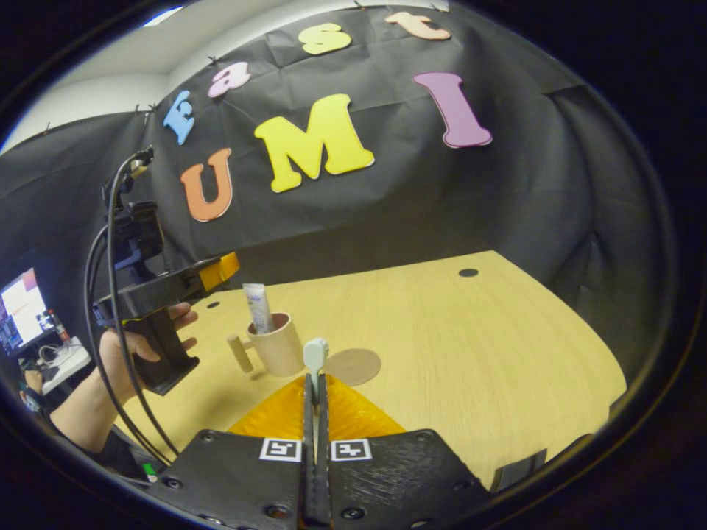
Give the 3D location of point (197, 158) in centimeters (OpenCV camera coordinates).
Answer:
(-63.6, -52.7, 74.3)

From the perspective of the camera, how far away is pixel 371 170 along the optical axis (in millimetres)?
610

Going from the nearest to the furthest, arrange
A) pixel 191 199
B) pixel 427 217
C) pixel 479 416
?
pixel 479 416 → pixel 427 217 → pixel 191 199

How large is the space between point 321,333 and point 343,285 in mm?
251

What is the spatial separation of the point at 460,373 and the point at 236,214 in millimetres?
833

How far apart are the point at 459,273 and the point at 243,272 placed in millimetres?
730

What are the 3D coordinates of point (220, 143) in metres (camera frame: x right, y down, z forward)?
(-0.498, -0.552, 0.704)

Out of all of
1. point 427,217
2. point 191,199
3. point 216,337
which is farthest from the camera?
point 191,199

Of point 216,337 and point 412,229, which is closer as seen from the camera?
point 216,337

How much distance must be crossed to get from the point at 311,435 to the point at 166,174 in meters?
1.296

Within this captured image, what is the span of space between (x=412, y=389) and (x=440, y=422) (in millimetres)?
69

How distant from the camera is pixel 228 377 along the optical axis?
1.077 ft

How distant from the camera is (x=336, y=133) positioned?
59.8 cm

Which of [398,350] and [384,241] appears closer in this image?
[398,350]

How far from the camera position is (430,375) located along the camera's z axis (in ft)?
0.895

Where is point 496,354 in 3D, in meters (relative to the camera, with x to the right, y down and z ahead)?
(0.209, 0.139, 0.269)

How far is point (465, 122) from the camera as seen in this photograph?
47.9cm

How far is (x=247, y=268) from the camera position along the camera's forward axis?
805 millimetres

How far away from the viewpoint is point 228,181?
732 mm

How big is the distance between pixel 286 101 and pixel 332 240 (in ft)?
1.918

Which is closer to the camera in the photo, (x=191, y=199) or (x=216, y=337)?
(x=216, y=337)

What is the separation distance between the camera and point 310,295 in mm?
642

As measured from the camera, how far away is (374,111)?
54.5 cm
